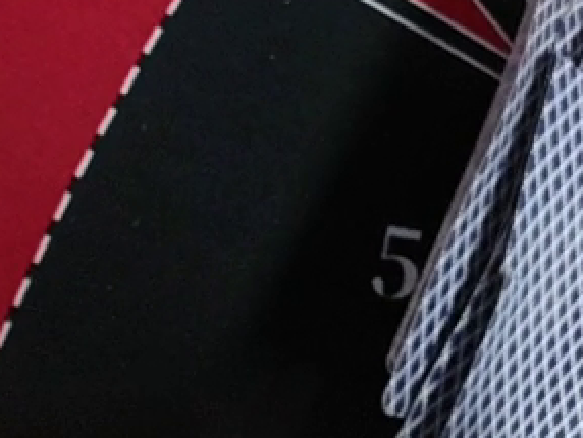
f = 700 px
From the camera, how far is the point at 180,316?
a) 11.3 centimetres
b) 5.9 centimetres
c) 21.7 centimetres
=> a) 11.3 centimetres
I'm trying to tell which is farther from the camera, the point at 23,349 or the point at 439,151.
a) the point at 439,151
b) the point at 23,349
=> a) the point at 439,151
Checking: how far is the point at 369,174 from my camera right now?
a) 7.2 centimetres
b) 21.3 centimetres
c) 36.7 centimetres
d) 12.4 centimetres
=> d) 12.4 centimetres
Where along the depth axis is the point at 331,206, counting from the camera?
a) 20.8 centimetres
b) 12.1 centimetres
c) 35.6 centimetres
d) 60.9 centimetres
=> b) 12.1 centimetres
